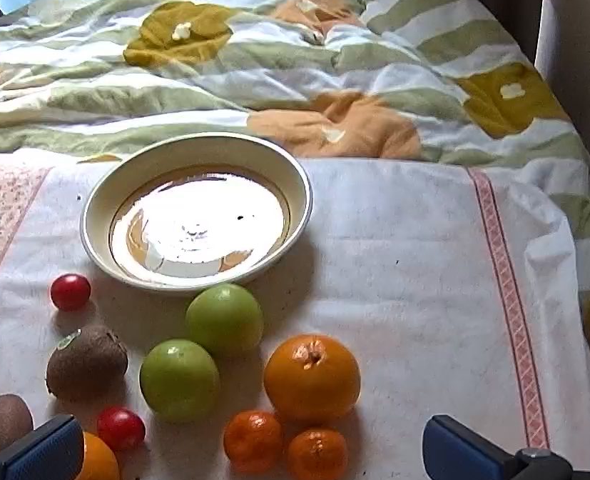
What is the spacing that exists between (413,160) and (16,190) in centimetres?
58.3

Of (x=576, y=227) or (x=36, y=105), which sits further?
(x=36, y=105)

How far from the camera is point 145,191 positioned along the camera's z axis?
0.503 meters

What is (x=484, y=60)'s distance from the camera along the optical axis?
103.5 centimetres

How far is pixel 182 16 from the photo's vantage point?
3.669 feet

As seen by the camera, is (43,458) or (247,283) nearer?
(43,458)

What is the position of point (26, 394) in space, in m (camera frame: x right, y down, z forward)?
(-0.204, 0.115, 0.356)

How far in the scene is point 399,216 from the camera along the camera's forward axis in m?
0.483

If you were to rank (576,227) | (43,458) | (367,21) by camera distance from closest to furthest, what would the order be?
1. (43,458)
2. (576,227)
3. (367,21)

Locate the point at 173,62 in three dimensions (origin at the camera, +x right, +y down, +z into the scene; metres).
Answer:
(-0.244, -0.370, 1.039)

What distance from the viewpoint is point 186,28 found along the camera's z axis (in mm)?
1092

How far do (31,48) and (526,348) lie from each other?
1.250 metres

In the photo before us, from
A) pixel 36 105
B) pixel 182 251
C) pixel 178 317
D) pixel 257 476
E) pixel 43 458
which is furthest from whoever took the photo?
pixel 36 105

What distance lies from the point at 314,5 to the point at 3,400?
117.2 cm

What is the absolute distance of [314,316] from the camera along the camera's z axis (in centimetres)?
40.7

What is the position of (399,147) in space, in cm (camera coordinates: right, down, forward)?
(16.9, -15.0, 84.1)

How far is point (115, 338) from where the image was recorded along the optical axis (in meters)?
0.357

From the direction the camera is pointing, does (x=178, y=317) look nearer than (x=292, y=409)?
No

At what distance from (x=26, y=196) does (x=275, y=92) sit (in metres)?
0.545

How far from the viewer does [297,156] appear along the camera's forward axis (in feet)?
2.715

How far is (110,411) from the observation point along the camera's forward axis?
32.6 cm

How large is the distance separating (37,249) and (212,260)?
17.7 cm

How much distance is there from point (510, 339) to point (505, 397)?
0.169 feet
